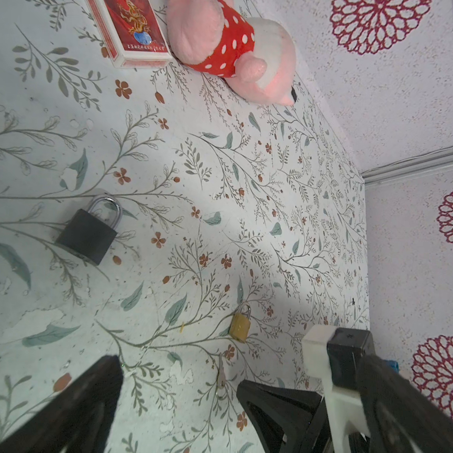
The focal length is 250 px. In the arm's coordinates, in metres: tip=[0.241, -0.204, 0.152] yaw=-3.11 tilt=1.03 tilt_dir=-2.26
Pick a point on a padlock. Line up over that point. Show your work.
Padlock: pixel (86, 238)
Where the gripper would land: (89, 330)
Error right in the image: about -0.013 m
Error up in the image: about 0.062 m
Image right, in the arm's axes = (cos(yaw), sin(yaw)) = (cos(-3.11), sin(-3.11)) = (-1.000, -0.032)
Image up, in the arm's axes = (-sin(yaw), cos(yaw)) = (0.032, -1.000)
Move = error right * image right + error up * image up = -0.013 * (-1.000, -0.032) + 0.062 * (0.032, -1.000) = (0.015, -0.062) m
Goal = tip + move = (0.241, -0.204) + (0.015, -0.062) = (0.256, -0.266) m
Distance to move = sqrt(0.015^2 + (-0.062)^2) = 0.064 m
Already lined up (within 0.02 m)? 0.064 >= 0.02, so no
